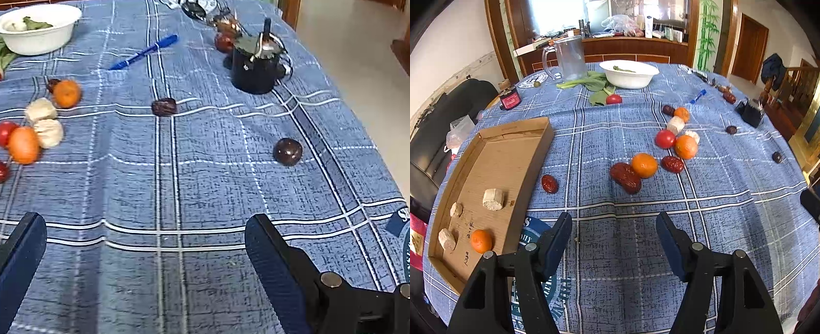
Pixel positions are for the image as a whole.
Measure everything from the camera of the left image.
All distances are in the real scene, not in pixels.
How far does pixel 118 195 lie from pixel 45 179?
7.3cm

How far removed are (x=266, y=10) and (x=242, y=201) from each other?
1.562 ft

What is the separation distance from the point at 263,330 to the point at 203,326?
0.132 feet

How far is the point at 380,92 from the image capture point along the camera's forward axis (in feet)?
6.13

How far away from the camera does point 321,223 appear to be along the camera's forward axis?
0.767ft

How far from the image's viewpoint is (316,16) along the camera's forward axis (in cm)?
273.4

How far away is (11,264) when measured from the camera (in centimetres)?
7.0

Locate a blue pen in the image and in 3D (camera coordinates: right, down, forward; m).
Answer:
[144,52], at (-0.083, -0.163, 0.403)

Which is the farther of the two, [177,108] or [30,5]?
[30,5]

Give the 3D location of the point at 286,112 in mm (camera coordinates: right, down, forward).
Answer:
(95, -60, 332)

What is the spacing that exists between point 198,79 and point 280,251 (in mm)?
299

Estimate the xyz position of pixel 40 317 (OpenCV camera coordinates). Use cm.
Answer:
(-10.5, 10.7, 16.4)

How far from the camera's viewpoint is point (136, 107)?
1.064 ft

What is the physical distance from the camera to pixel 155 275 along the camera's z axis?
20.1 centimetres

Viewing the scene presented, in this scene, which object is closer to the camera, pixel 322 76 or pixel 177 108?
pixel 177 108

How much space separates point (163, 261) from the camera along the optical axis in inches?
8.24

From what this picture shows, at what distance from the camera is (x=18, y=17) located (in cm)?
40.2

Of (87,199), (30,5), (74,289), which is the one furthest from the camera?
(30,5)

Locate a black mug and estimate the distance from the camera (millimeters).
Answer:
(257,63), 321 millimeters
